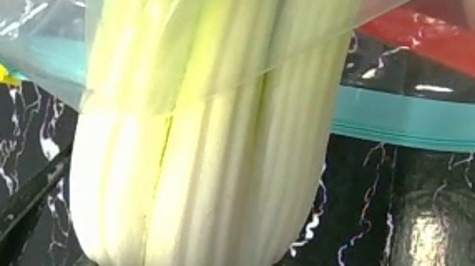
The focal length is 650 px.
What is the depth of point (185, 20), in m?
0.12
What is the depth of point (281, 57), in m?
0.12
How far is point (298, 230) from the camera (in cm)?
13.1
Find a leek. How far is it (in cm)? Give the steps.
Pixel: (198, 148)
Opposite edges: (73, 158), (308, 209)
Size in pixels = √((308 − 73)² + (209 − 158)²) = 240 px
Real size ≈ 4.7 cm
Distance from the camera = focal length × real size ÷ size in pixels = 650 × 4.7 ÷ 240 = 12.7 cm
